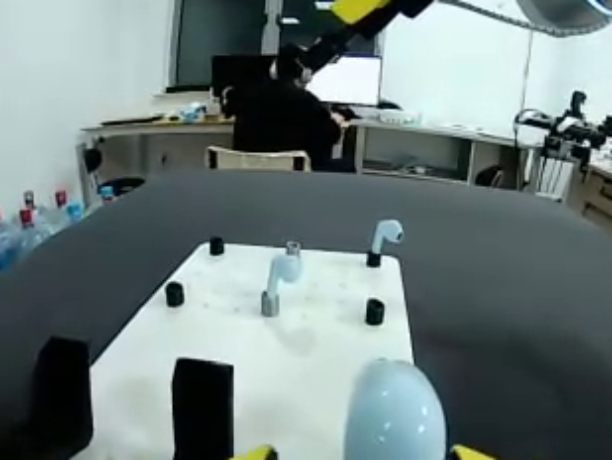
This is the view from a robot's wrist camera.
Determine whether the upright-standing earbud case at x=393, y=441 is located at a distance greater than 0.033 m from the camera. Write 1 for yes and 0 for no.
1
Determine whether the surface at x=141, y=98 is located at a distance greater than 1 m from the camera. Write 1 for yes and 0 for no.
1
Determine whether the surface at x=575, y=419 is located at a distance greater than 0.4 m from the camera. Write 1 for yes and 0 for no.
0
